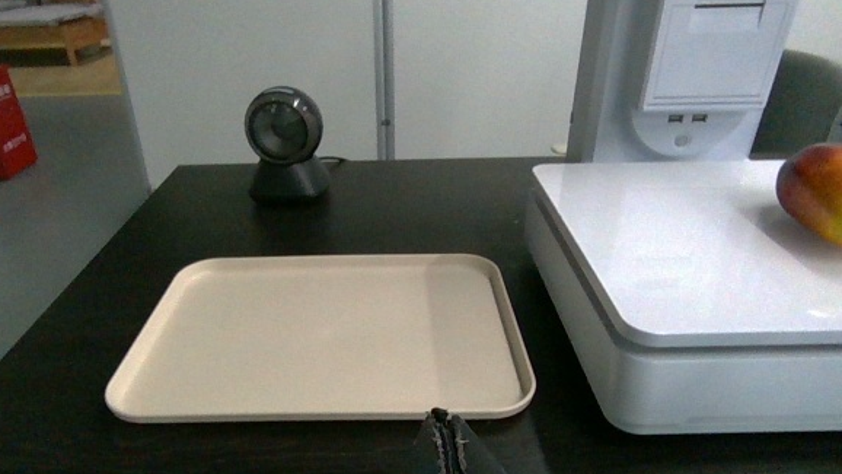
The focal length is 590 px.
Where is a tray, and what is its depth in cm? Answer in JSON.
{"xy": [293, 337], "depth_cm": 47.9}
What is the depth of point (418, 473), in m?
0.083
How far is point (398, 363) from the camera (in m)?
0.443
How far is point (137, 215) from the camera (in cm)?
69.9
